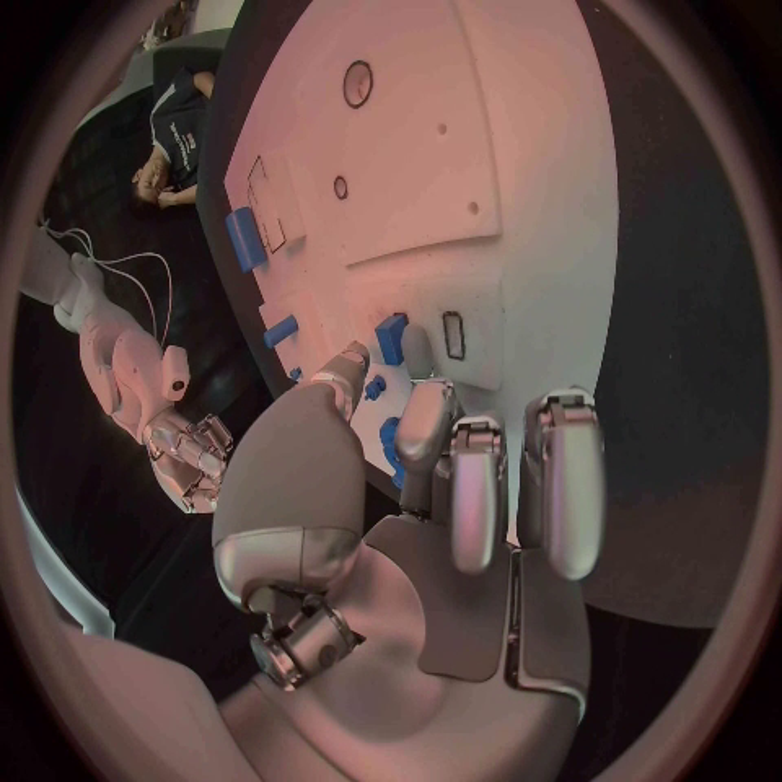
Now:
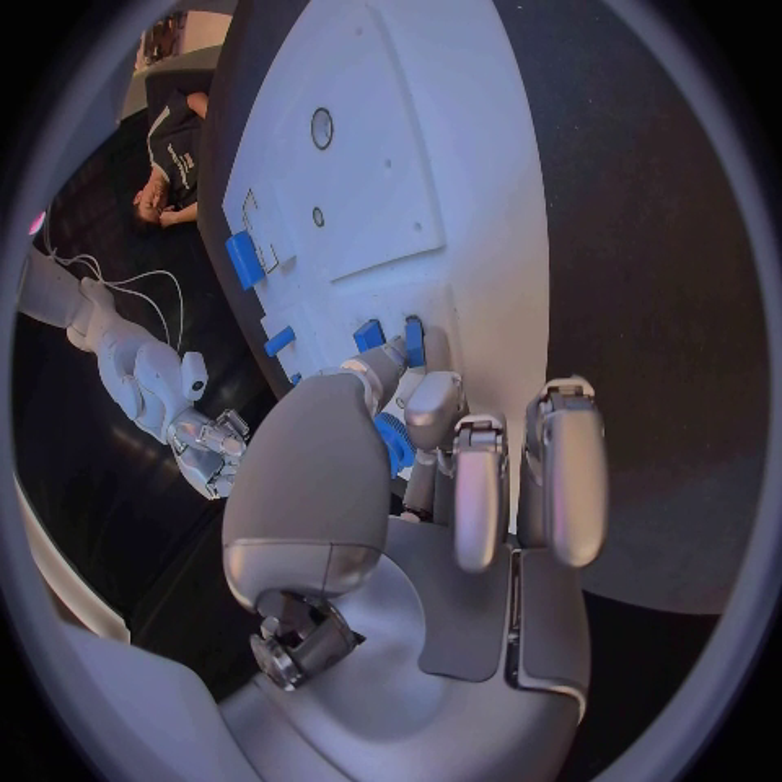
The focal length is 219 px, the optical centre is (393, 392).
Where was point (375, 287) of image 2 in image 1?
[406, 275]
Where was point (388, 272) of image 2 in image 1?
[424, 259]
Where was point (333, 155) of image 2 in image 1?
[369, 116]
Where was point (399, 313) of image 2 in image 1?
[434, 308]
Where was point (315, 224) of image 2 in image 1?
[336, 196]
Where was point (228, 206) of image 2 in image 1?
[232, 178]
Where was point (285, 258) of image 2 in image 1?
[294, 236]
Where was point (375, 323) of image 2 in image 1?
[401, 317]
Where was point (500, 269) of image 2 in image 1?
[561, 271]
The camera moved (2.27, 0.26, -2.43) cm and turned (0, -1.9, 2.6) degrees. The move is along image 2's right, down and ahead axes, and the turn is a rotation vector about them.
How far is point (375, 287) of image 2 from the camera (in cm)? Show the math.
Same point in image 1: (406, 275)
Lens distortion: too large to triangulate
Estimated depth ≈ 15.3 cm
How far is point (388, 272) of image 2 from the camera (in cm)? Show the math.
Same point in image 1: (424, 259)
Lens distortion: too large to triangulate
Estimated depth ≈ 14.1 cm
